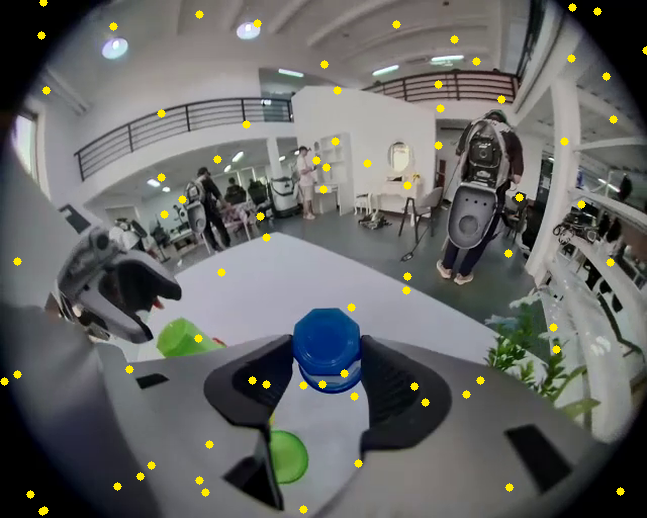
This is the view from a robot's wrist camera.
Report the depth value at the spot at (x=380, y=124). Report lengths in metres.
2.64 m
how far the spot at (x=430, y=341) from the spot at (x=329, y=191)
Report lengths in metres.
3.85 m
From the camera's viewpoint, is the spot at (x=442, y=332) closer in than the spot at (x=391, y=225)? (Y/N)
Y
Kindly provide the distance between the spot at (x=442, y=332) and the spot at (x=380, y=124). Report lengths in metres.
4.07 m
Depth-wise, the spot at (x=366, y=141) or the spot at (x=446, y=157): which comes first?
the spot at (x=366, y=141)
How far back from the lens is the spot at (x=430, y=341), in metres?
0.22 m
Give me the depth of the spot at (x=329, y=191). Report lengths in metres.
3.59 m
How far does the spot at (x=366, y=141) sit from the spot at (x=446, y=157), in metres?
2.90 m
